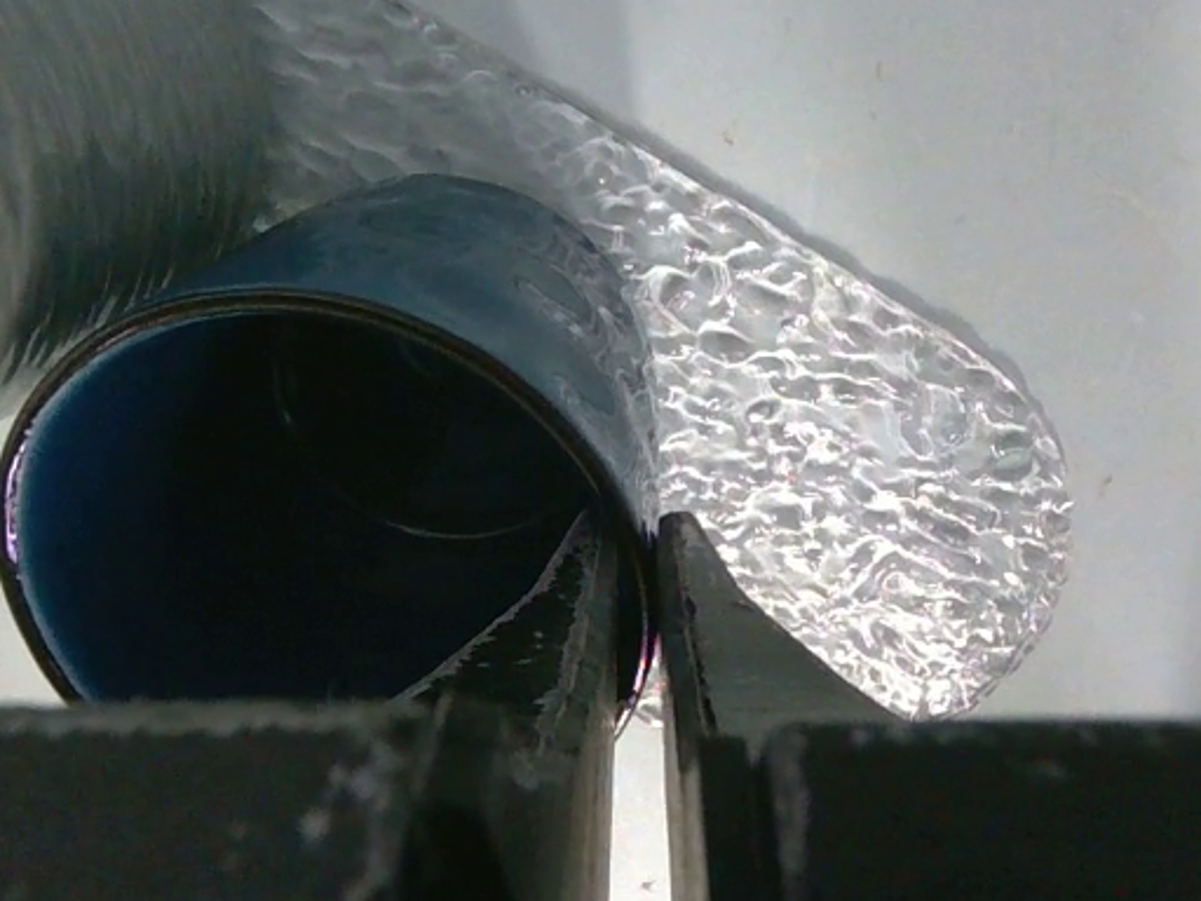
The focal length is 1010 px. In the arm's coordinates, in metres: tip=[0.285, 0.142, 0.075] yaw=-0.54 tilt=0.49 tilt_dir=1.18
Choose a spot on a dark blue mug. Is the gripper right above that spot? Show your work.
Dark blue mug: pixel (320, 484)
Where the gripper would land: (663, 370)
Error right in the picture: about -0.069 m
Error up in the picture: about -0.019 m
Picture right, in the arm's axes = (cos(yaw), sin(yaw)) = (cos(-0.54), sin(-0.54)) = (0.858, -0.514)
Picture up, in the arm's axes = (-sin(yaw), cos(yaw)) = (0.514, 0.858)
Move = error right * picture right + error up * picture up = -0.069 * (0.858, -0.514) + (-0.019) * (0.514, 0.858) = (-0.069, 0.019) m
Goal = tip + move = (0.285, 0.142) + (-0.069, 0.019) = (0.216, 0.161) m
Distance to move = sqrt((-0.069)^2 + 0.019^2) = 0.072 m
Lined up (within 0.02 m)? 0.072 >= 0.02, so no
